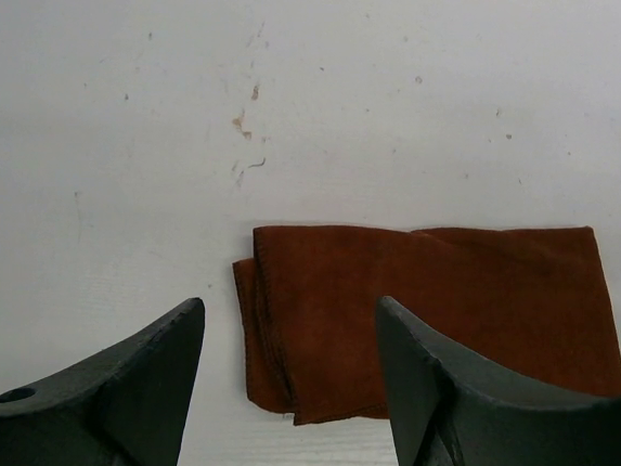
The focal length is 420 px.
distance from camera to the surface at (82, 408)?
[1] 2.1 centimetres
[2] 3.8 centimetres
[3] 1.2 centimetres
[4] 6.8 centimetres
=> 4
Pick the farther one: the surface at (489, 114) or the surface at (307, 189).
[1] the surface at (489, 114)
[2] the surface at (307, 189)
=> 1
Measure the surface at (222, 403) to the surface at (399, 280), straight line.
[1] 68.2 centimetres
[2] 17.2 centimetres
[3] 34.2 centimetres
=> 2
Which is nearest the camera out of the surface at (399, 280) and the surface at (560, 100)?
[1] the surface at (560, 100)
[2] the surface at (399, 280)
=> 2
